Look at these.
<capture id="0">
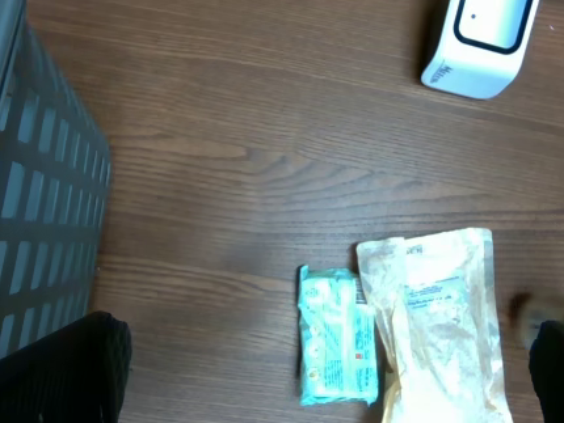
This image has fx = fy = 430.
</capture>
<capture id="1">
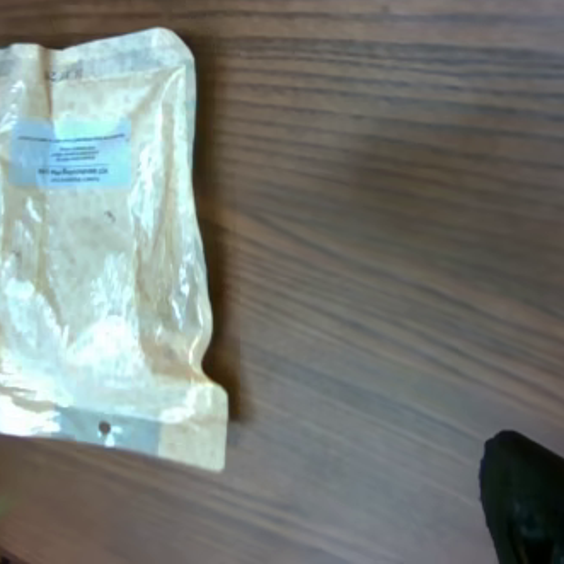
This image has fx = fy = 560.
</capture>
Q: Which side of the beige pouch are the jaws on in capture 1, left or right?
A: Right.
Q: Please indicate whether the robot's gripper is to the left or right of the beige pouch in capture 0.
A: Left.
